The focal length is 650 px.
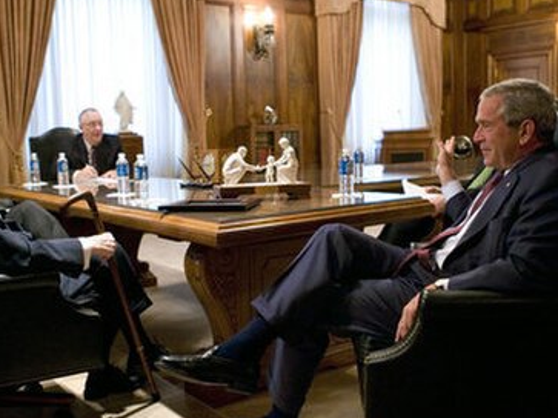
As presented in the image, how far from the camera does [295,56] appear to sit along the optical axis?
765cm

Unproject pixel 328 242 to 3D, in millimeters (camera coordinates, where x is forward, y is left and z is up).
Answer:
(1920, -144, -97)

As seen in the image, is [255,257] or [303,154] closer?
[255,257]

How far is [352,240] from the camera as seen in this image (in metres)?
2.00

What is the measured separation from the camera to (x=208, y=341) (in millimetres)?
3019

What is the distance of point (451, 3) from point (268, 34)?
339 cm

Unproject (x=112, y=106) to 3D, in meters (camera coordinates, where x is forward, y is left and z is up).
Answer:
(6.18, 1.59, 0.98)

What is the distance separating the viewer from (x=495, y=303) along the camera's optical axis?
151cm

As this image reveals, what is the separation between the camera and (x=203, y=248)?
219cm

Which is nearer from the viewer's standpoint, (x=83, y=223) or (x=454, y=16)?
(x=83, y=223)

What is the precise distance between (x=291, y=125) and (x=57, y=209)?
475cm

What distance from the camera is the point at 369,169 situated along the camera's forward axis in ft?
15.2

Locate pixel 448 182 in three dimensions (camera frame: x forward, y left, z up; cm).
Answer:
(229, -59, 9)

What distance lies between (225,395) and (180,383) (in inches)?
9.6

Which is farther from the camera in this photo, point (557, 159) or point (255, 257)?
point (255, 257)

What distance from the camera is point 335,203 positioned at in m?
2.47

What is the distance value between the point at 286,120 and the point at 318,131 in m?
0.49

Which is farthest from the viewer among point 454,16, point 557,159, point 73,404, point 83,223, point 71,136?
point 454,16

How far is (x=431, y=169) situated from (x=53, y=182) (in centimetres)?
250

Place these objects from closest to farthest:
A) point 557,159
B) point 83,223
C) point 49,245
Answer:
point 557,159, point 49,245, point 83,223

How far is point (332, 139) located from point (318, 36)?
1.23 meters

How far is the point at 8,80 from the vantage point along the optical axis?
5.54 metres

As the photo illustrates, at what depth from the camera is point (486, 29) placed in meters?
9.09
